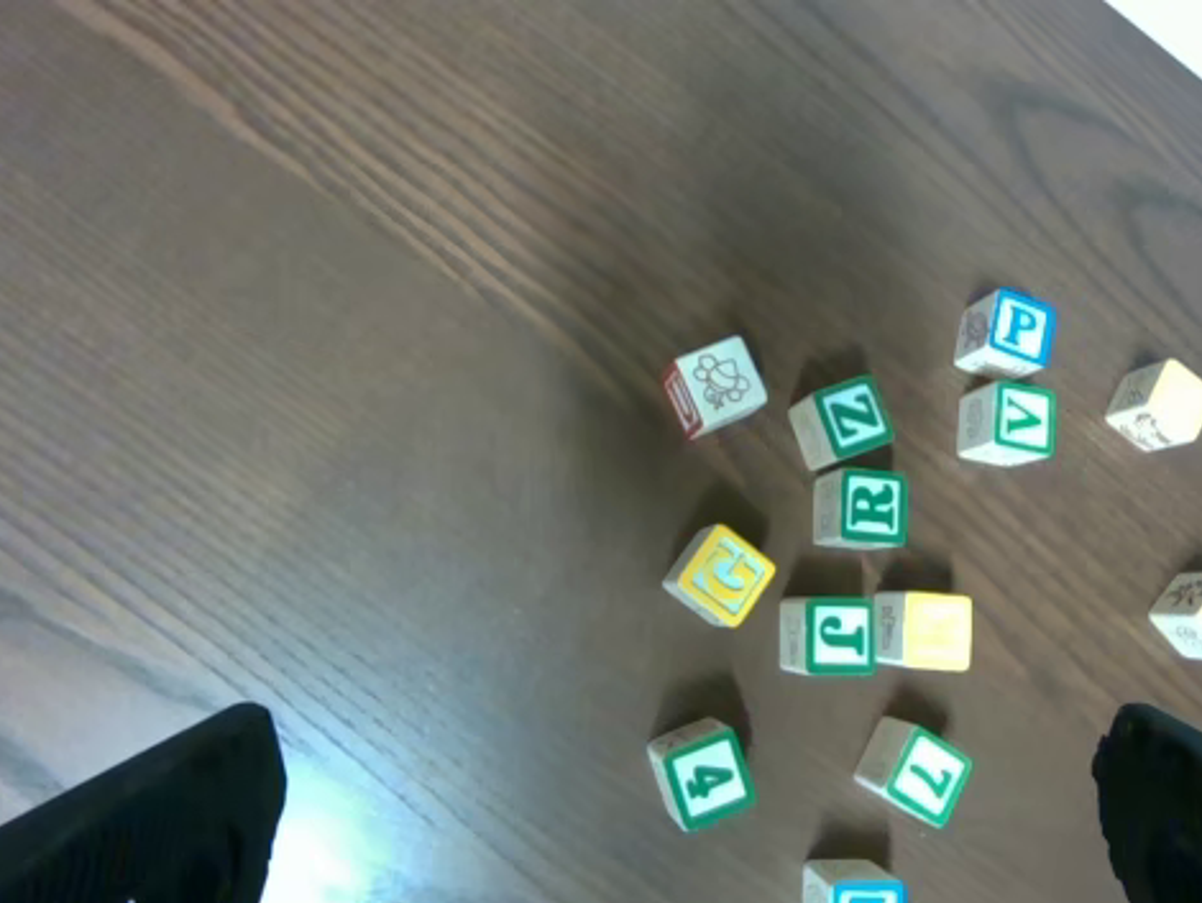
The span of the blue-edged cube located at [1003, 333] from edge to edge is 4.1 centimetres.
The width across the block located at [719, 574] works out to 3.4 centimetres.
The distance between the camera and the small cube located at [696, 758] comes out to 31.0 centimetres.
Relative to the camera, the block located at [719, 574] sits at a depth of 32.3 centimetres.
